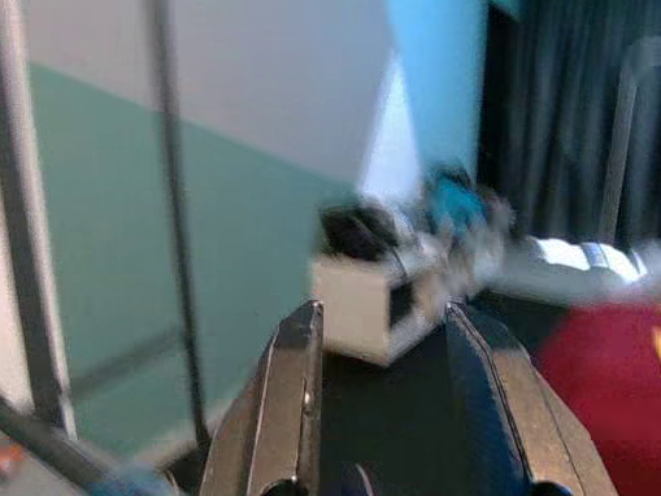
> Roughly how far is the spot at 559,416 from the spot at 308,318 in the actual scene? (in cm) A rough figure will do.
I get 5 centimetres.
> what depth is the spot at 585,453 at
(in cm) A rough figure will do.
It's 7 centimetres away.
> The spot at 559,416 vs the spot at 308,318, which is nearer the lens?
The spot at 559,416, it seems.
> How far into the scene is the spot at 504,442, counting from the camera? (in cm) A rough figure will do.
7 centimetres from the camera.
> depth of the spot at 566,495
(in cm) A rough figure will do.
Roughly 6 centimetres.
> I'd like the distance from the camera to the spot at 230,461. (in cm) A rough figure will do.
About 7 centimetres from the camera.
